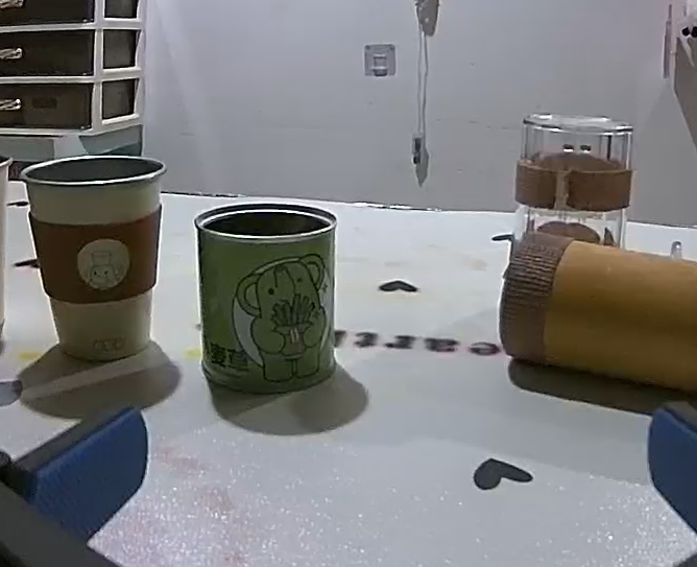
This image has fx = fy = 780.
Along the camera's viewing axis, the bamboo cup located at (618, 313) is 36.9cm out.
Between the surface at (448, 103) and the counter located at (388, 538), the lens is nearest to the counter located at (388, 538).
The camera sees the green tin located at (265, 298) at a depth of 37.4cm.
